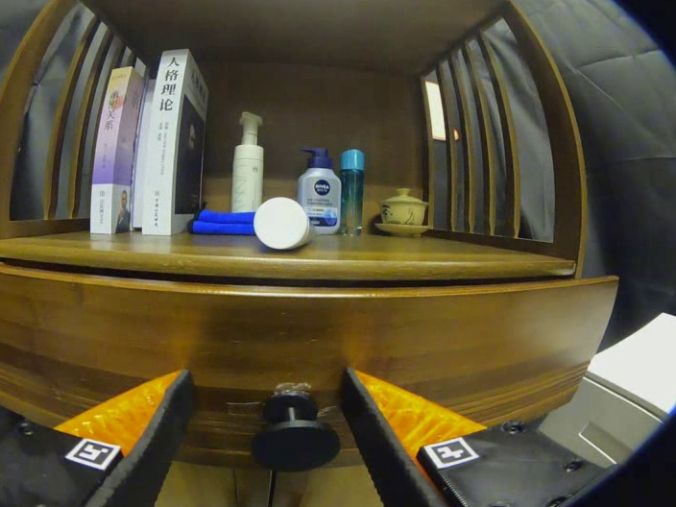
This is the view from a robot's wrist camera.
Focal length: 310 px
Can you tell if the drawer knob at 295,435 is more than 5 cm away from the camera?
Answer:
Yes.
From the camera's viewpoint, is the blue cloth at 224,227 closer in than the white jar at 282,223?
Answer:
No.
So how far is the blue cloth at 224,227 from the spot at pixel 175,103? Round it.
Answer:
Roughly 18 cm.
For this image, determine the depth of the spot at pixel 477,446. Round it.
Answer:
Roughly 7 cm.
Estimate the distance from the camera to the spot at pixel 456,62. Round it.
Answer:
Roughly 41 cm.
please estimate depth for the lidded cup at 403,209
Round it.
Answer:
Roughly 47 cm.
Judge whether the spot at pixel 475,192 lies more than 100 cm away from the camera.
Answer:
No.
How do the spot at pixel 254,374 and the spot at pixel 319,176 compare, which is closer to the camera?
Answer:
The spot at pixel 254,374.
